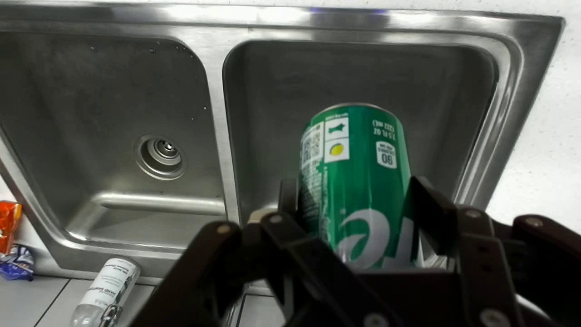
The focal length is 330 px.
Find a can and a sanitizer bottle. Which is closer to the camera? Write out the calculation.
Can: pixel (363, 177), depth ≈ 14.0 cm
Sanitizer bottle: pixel (107, 284), depth ≈ 63.5 cm
Depths: 14.0 < 63.5
Closer: can
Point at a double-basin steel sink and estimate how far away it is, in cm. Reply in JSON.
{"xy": [217, 113], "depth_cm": 48.2}
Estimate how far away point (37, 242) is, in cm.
69.8
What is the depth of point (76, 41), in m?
0.574
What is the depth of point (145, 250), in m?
0.685
